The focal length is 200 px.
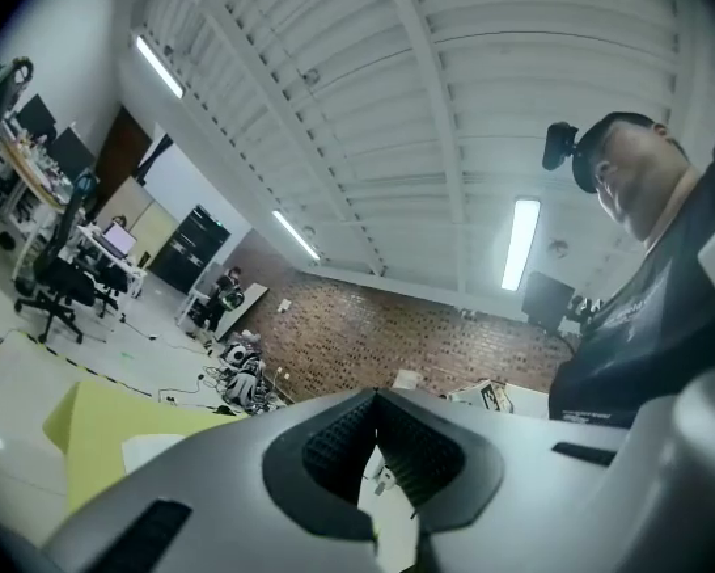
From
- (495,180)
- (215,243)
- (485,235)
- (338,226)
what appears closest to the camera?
(495,180)

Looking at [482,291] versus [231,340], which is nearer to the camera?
[482,291]

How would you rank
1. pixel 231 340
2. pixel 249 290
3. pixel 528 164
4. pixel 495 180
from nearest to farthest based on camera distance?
pixel 528 164 < pixel 495 180 < pixel 231 340 < pixel 249 290

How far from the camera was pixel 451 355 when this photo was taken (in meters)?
2.397

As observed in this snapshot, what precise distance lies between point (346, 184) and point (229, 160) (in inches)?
87.31

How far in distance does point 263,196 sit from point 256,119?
4.749 feet

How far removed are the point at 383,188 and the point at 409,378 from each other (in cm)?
235.7

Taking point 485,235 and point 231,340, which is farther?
point 231,340

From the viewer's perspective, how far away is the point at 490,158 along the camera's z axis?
129.3cm

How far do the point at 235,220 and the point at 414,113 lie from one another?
8.930 metres

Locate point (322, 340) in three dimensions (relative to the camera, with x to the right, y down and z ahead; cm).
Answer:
(-63.1, 96.7, 348.6)

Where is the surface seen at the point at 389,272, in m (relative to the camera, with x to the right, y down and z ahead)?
(0.618, -0.280, 3.771)

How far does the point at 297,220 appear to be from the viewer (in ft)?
12.455

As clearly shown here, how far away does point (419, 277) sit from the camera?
341.2 cm

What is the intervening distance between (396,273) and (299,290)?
90.40 inches

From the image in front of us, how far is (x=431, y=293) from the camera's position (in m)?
3.055

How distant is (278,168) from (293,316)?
284.9cm

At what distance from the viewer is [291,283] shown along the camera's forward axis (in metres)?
4.854

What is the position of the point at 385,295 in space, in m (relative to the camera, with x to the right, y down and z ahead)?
(0.493, 0.162, 3.435)

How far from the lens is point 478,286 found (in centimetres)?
269.2

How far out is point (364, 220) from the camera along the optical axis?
109.89 inches

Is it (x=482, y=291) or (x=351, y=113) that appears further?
(x=482, y=291)

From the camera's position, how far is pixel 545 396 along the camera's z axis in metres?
1.323
